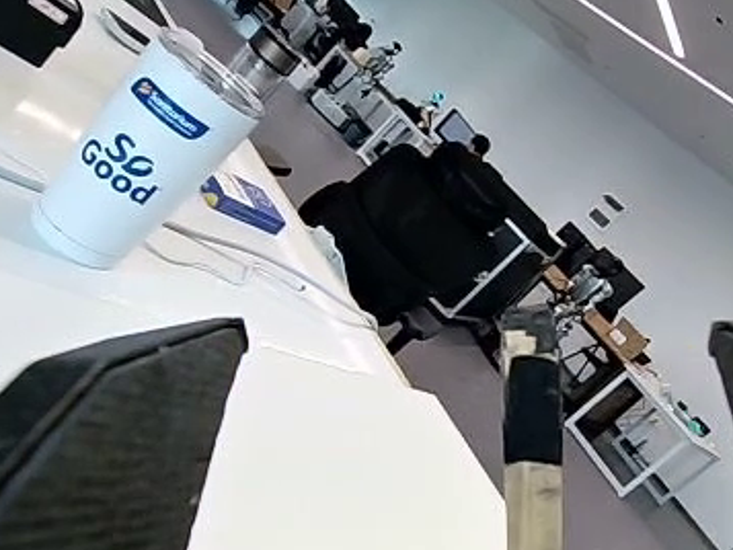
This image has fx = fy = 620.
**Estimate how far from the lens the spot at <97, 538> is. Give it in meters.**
Approximately 0.067 meters.

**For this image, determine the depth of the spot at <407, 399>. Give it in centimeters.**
Roughly 73.4 centimeters.

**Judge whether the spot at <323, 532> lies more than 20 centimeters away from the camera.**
Yes.

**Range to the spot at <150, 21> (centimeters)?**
Close to 122.2 centimeters.

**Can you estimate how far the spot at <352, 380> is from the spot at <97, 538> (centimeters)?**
About 60.6 centimeters.

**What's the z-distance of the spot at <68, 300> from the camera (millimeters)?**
Somewhere near 453 millimeters.

